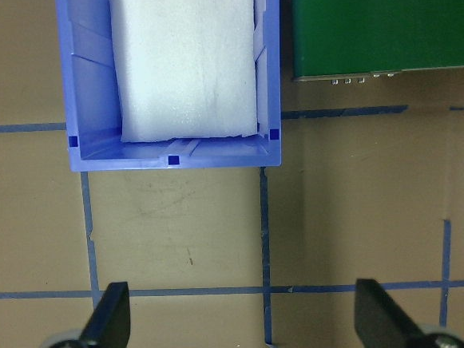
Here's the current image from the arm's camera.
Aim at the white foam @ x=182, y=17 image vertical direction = up
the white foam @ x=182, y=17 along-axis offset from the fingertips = 11.6 inches
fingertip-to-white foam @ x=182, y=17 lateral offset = 1.9 inches left
